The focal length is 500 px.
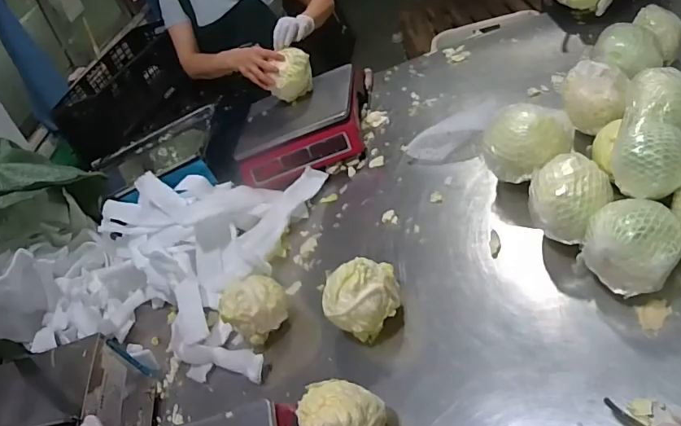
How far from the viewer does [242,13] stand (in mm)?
1418

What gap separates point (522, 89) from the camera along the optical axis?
104.2cm

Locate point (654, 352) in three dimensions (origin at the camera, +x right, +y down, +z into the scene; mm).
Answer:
(393, 198, 545)

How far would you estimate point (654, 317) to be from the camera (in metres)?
0.570

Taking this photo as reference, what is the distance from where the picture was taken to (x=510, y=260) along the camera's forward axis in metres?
0.756

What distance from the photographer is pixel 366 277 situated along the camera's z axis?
0.747 meters

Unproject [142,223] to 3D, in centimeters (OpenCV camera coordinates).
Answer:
(-51.5, 3.8, 121.5)

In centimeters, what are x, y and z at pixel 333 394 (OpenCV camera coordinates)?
(-2.2, 23.6, 63.3)

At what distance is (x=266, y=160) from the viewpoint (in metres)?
1.181

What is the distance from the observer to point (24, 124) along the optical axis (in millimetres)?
3032

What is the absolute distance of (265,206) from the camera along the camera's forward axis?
108.8 centimetres

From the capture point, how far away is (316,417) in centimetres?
61.2
